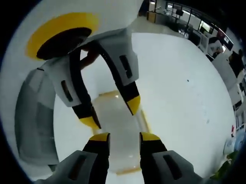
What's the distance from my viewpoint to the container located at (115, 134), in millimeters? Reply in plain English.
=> From where the picture was taken, the container located at (115, 134) is about 204 mm away.
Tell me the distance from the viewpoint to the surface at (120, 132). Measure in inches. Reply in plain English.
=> The camera is separated from the surface at (120, 132) by 8.1 in.
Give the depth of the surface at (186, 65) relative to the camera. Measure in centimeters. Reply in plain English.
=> Seen from the camera, the surface at (186, 65) lies at a depth of 32.7 cm.
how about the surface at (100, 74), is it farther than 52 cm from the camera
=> No.
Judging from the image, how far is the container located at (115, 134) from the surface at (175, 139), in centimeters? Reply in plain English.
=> The Euclidean distance from the container located at (115, 134) to the surface at (175, 139) measures 18.5 cm.
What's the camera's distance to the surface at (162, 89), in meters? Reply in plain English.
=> The surface at (162, 89) appears at a camera distance of 0.262 m.
